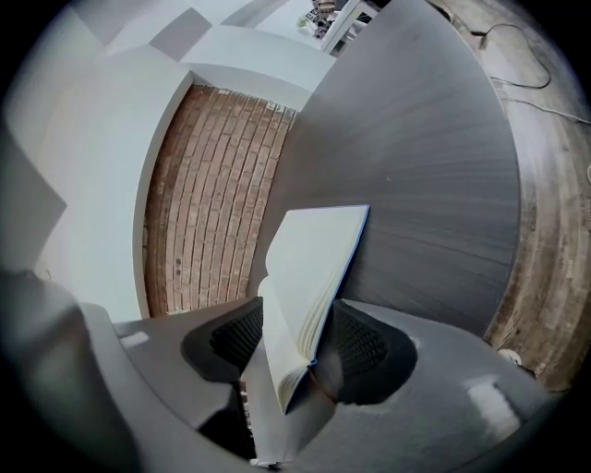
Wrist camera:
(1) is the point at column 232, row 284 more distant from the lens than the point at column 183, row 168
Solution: yep
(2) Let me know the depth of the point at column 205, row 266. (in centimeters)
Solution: 72 centimetres
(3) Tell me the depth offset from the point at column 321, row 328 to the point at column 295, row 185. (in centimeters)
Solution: 19 centimetres
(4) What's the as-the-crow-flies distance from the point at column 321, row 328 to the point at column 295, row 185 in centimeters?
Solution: 27 centimetres
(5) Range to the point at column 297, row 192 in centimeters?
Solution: 27 centimetres
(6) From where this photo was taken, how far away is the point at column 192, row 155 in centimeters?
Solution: 60 centimetres
